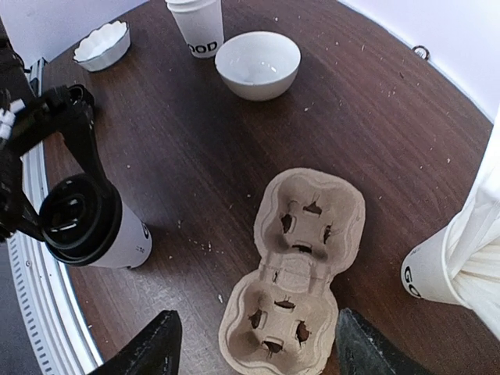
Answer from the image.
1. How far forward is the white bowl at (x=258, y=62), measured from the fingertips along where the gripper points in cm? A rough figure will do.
36 centimeters
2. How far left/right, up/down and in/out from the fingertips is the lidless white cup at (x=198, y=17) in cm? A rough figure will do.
9 centimeters to the left, 18 centimeters up, 35 centimeters forward
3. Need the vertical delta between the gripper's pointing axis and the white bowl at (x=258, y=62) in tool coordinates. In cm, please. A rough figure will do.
11 centimeters up
